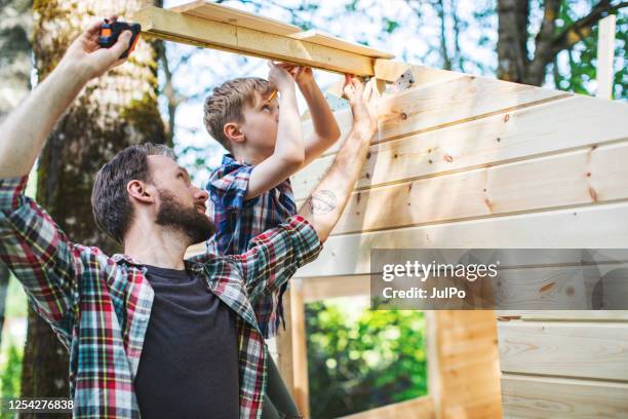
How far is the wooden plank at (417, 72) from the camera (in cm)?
252.7
